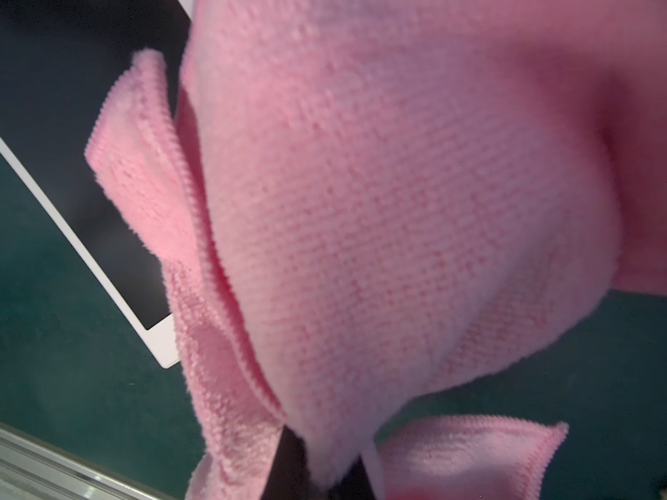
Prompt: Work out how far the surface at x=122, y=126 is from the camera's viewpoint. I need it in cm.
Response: It's about 7.0 cm away.

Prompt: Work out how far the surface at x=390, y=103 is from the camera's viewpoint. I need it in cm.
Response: It's about 5.8 cm away.

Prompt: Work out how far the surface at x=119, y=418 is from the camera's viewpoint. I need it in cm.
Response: It's about 21.9 cm away.

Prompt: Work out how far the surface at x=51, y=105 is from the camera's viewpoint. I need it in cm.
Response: It's about 14.9 cm away.

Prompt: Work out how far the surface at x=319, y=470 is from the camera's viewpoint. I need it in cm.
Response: It's about 6.5 cm away.

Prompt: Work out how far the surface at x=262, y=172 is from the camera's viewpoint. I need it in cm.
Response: It's about 6.0 cm away.

